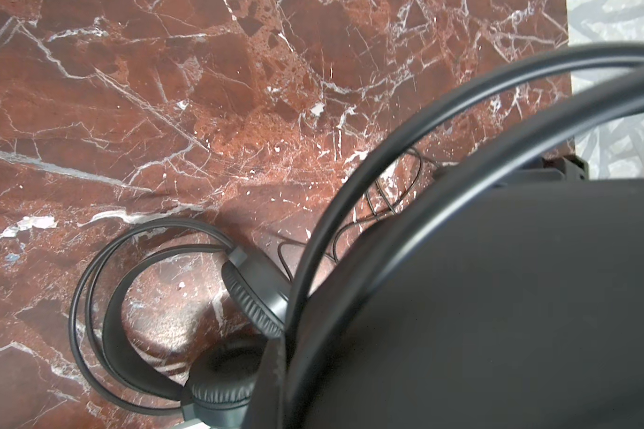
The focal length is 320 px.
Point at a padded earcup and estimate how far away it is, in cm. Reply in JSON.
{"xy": [223, 369], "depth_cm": 32.2}
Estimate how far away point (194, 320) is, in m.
0.374
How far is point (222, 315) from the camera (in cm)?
38.5
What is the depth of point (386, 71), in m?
0.471
